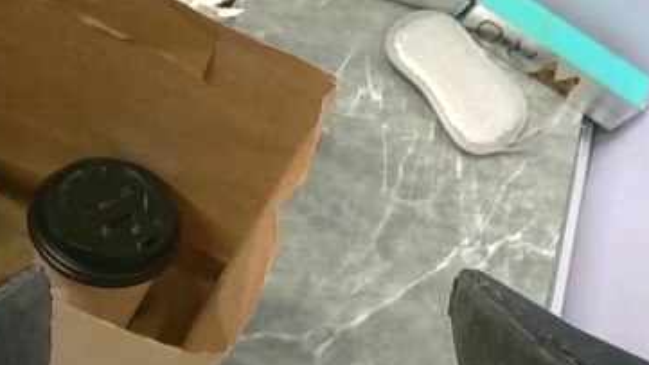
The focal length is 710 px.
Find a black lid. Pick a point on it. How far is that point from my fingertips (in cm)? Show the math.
Where the fingertips would meet: at (252, 283), depth ≈ 14.9 cm
Black lid: at (103, 216), depth ≈ 40.7 cm
Forward = object depth − fingertip depth = 40.7 − 14.9 = 25.8 cm
Right of the fingertips ≈ -9.5 cm
Down from the fingertips ≈ -0.6 cm
Total distance = √(forward² + right² + down²) = √(25.8² + (-9.5)² + (-0.6)²) = 27.5 cm
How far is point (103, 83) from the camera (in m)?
0.369
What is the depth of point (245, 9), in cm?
65.2
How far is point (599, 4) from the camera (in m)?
0.653
